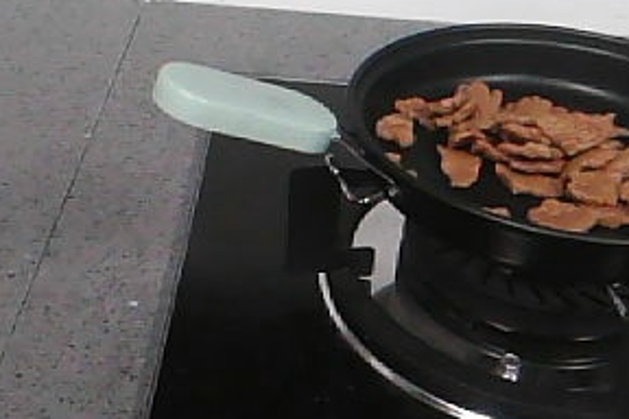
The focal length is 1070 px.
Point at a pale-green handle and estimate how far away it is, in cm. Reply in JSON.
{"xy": [215, 101], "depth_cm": 34.1}
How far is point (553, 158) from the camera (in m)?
0.409
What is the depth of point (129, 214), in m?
0.491
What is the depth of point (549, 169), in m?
0.406
